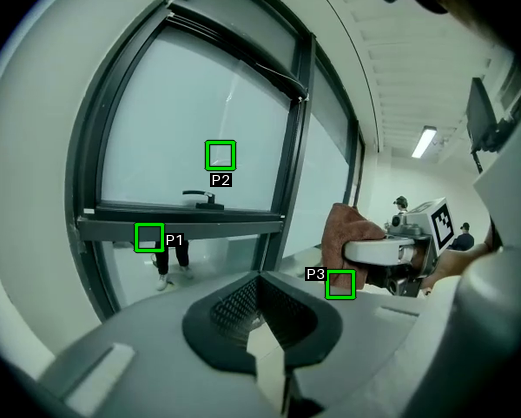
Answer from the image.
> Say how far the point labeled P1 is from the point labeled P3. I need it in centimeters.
51.9 cm
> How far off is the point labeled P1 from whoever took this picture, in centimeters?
34.8 cm
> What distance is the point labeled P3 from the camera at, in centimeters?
15.8 cm
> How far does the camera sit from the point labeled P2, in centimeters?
52.4 cm
